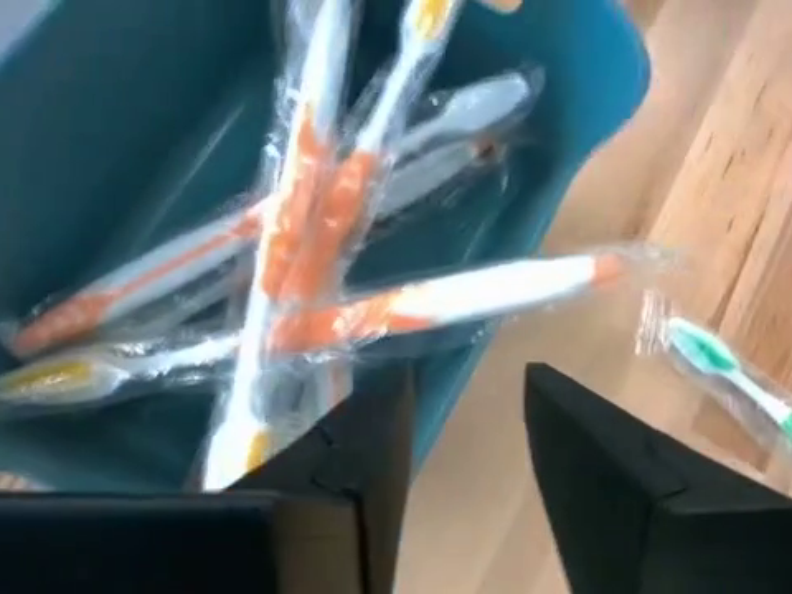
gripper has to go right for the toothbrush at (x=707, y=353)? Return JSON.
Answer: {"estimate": true}
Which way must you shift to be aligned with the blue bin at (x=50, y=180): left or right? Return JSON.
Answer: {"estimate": "left"}
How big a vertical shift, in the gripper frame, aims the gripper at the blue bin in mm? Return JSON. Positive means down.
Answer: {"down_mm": -36}
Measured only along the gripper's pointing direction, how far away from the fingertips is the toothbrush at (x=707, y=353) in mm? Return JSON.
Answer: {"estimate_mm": 101}
